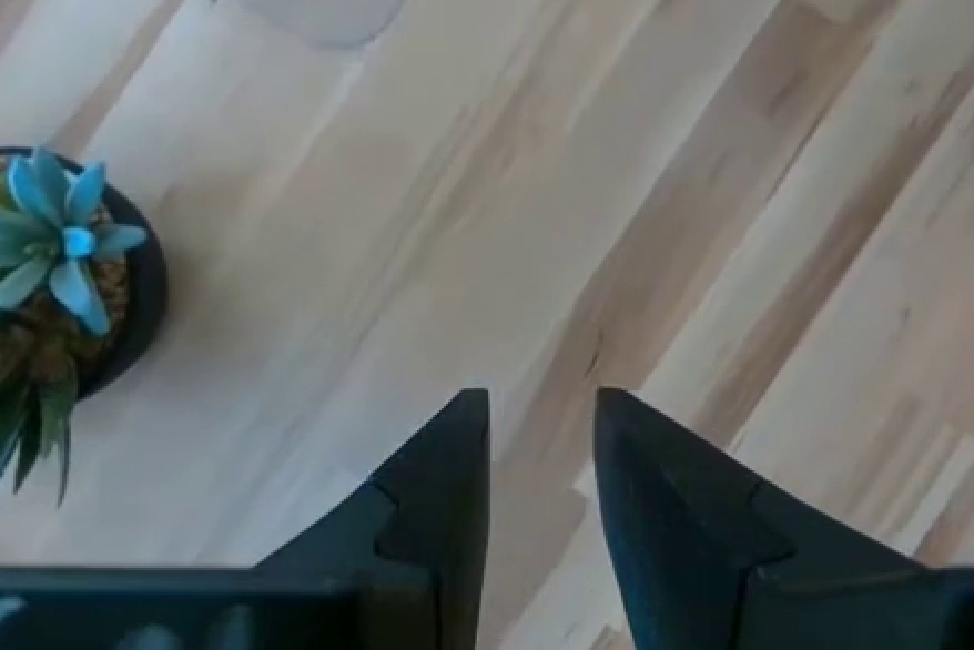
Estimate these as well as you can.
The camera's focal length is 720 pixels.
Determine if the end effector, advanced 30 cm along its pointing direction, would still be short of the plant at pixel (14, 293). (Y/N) N
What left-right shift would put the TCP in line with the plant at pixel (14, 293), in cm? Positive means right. -15.7
